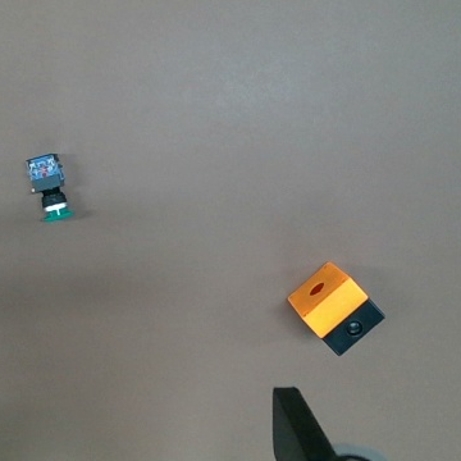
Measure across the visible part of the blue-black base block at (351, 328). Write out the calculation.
Real size ≈ 6.8 cm
Endpoints: (331, 347), (376, 307)
Size in the image = sqrt((376 - 331)^2 + (347 - 307)^2) = 60 px
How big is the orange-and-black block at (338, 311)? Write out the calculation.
Real size ≈ 9.2 cm
Endpoints: (309, 278), (361, 337)
Size in the image = sqrt((361 - 309)^2 + (337 - 278)^2) = 79 px
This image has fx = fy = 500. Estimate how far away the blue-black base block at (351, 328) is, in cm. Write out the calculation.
Distance from the camera = focal length * real size / size in the image = 500 * 6.8 / 60 = 56.7 cm
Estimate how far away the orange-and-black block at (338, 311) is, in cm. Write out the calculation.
Distance from the camera = focal length * real size / size in the image = 500 * 9.2 / 79 = 58.2 cm
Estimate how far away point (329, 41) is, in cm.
58.0
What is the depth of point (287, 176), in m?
0.608
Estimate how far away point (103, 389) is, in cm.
66.3
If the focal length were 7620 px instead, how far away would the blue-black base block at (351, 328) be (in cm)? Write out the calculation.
Distance from the camera = focal length * real size / size in the image = 7620 * 6.8 / 60 = 863.6 cm
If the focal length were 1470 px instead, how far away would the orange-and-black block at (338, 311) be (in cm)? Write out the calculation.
Distance from the camera = focal length * real size / size in the image = 1470 * 9.2 / 79 = 171.2 cm
